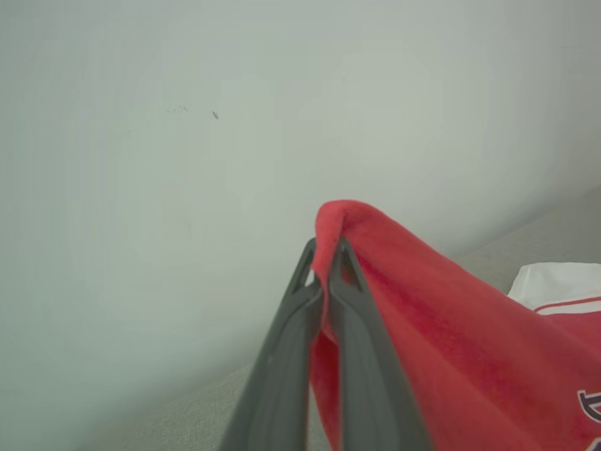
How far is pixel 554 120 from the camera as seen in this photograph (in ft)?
1.712

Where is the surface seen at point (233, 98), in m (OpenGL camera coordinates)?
(-0.079, 0.151, -0.368)

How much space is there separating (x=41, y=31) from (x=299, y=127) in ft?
0.908

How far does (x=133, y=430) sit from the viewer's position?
1.022ft

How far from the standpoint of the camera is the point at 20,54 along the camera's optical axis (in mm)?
302

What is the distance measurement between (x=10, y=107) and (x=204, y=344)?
377 millimetres

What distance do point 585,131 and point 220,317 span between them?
0.776 meters

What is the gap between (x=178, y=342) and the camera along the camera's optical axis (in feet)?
1.519

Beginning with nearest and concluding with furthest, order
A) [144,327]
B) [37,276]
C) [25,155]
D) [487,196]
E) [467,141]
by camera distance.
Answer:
[25,155] < [37,276] < [144,327] < [467,141] < [487,196]

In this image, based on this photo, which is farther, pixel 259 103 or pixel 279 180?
pixel 279 180

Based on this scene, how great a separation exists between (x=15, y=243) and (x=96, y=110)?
18.3 centimetres

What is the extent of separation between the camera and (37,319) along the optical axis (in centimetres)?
39.2

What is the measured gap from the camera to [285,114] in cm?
39.1

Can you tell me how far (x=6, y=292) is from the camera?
0.371 m

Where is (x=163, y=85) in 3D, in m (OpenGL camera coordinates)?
(-0.150, 0.155, -0.344)

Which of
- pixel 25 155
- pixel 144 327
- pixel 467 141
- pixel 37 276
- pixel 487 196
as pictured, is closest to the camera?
pixel 25 155

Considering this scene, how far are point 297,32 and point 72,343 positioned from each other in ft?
1.645

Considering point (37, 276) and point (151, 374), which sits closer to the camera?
point (37, 276)

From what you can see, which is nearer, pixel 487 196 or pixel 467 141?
pixel 467 141

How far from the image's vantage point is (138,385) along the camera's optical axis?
0.470 m

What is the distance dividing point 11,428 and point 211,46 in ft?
1.995

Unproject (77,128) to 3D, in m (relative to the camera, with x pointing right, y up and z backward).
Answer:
(-0.239, 0.104, -0.336)

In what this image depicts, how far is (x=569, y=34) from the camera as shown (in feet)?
1.525
